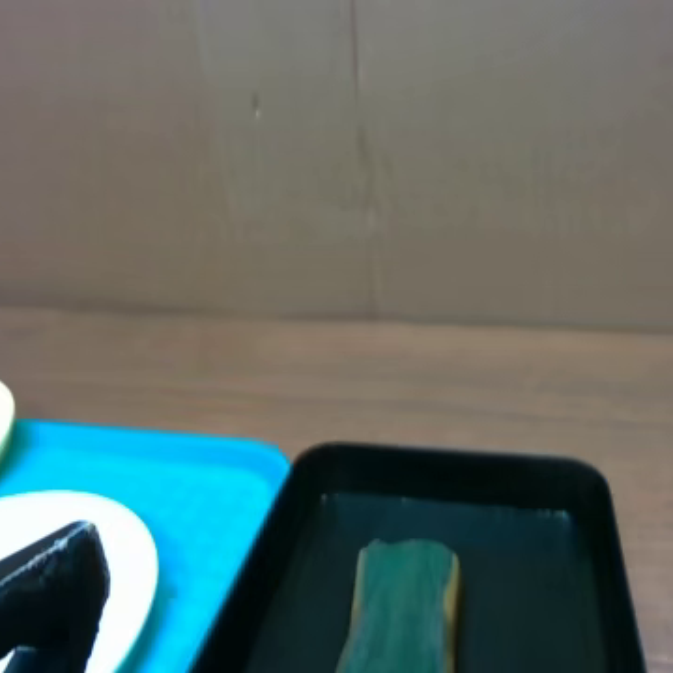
How far apart sideways are the gripper tips and the large turquoise-blue rectangular plastic tray @ (197, 483), and in what direction (centimeters)? Answer in JSON. Use signs: + is right. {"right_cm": -13.8}
In this image, how far are the gripper's fingertips from the black tray @ (516, 507) (centimeters)? Answer in JSON. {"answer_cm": 30.1}
How far is the large turquoise-blue rectangular plastic tray @ (197, 483) from me, looking through this camera (centimeters)? Answer in JSON. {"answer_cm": 42.2}
